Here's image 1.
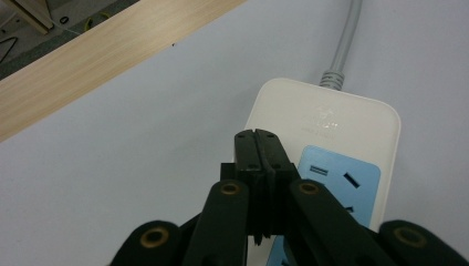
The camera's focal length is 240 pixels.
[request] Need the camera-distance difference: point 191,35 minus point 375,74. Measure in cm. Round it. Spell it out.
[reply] Four centimetres.
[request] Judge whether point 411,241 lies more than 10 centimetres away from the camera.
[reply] Nope.
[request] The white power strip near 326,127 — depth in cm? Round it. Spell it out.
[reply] Twelve centimetres.
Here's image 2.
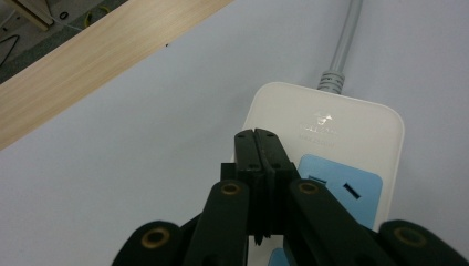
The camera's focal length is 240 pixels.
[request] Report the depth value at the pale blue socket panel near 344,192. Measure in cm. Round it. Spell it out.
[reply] Ten centimetres.
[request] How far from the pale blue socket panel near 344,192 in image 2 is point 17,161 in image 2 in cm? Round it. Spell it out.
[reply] Twenty-three centimetres.
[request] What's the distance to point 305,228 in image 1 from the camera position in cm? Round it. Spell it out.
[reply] Six centimetres.
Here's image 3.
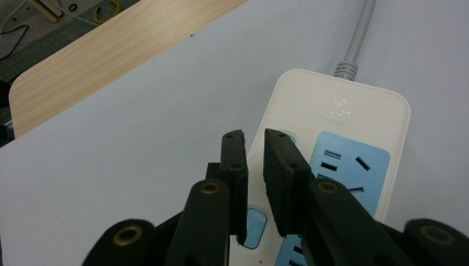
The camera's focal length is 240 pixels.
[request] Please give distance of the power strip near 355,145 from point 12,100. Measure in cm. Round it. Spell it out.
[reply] Thirty-two centimetres.
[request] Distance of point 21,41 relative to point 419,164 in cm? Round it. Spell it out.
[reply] One hundred eighty-six centimetres.
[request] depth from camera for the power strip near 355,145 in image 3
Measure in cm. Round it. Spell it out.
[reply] Twelve centimetres.
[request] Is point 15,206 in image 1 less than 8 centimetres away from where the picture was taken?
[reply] Nope.
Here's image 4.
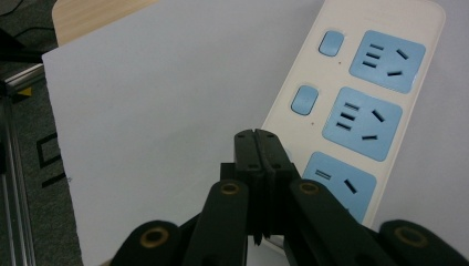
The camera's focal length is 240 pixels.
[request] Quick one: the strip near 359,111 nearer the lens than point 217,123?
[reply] Yep.
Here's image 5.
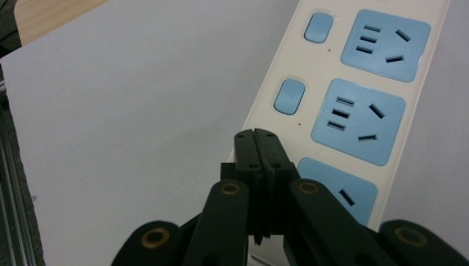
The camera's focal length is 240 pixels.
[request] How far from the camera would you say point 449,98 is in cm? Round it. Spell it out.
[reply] Thirteen centimetres.
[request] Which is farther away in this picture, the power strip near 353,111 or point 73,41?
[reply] Point 73,41.
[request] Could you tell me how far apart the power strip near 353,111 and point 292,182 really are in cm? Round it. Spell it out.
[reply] Six centimetres.
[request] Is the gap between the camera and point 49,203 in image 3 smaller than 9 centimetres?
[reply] Nope.
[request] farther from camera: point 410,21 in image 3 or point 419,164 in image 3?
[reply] Point 410,21 in image 3.
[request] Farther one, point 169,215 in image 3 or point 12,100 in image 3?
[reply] Point 12,100 in image 3.
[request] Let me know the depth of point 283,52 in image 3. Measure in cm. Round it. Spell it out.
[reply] Eighteen centimetres.
